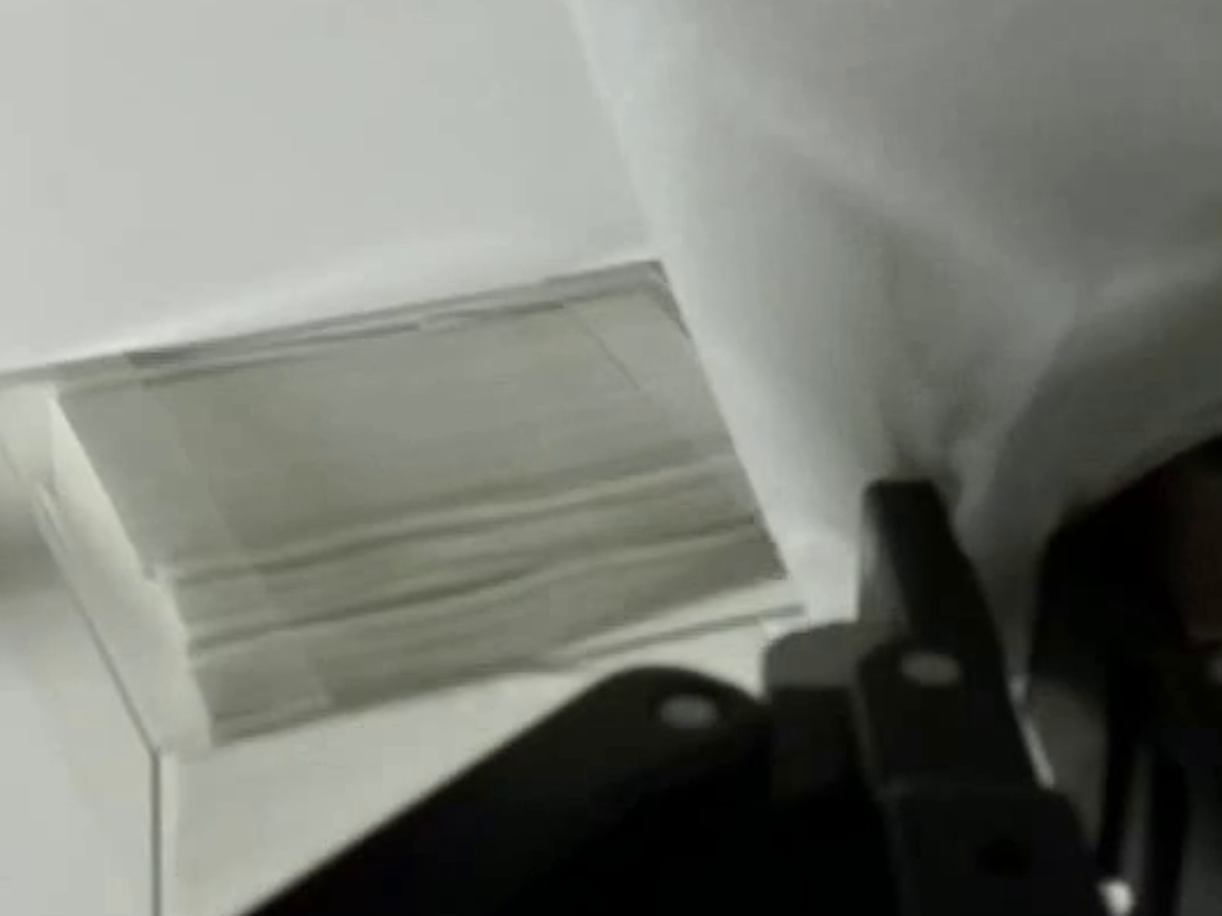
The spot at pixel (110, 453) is 35 mm above the tabletop.
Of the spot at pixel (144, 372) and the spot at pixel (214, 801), the spot at pixel (214, 801) is higher.
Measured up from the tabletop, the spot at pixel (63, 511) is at 38 mm.
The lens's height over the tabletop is 461 mm.
